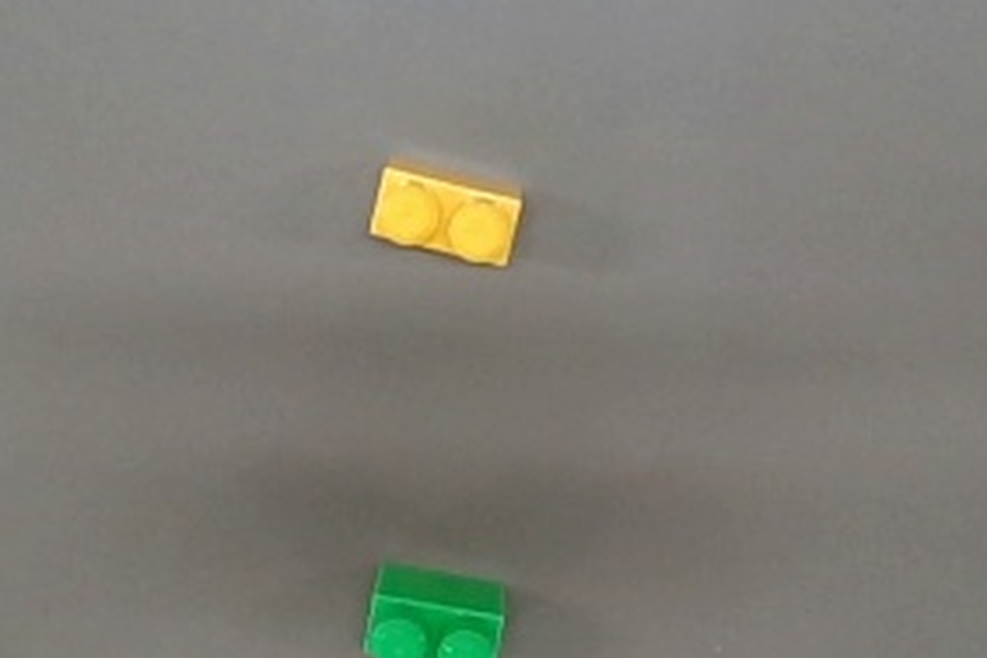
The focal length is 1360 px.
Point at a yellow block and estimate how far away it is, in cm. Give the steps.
Pixel: (425, 211)
Edges: (376, 198), (515, 232)
Size in pixels = √((515 - 376)² + (232 - 198)²) = 143 px
Actual size ≈ 6.3 cm
Distance = focal length × actual size / size in pixels = 1360 × 6.3 / 143 = 59.9 cm
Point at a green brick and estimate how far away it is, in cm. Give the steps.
Pixel: (442, 617)
Edges: (369, 613), (503, 636)
Size in pixels = √((503 - 369)² + (636 - 613)²) = 136 px
Actual size ≈ 6.4 cm
Distance = focal length × actual size / size in pixels = 1360 × 6.4 / 136 = 64.0 cm
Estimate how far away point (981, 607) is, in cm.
67.4
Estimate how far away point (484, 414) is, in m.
0.66
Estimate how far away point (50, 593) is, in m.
0.68
